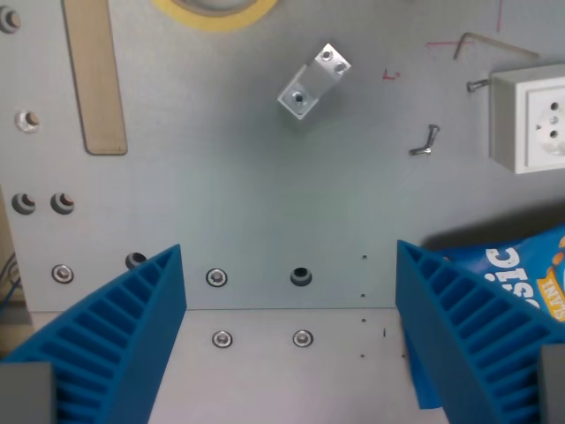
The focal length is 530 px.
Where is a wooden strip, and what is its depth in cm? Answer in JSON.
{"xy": [89, 26], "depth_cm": 36.7}
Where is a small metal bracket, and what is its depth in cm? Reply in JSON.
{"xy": [316, 77], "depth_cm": 35.4}
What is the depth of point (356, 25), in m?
0.365
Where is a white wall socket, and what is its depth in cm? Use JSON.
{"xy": [526, 96], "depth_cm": 34.1}
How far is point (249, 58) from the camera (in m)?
0.373
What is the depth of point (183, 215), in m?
0.416
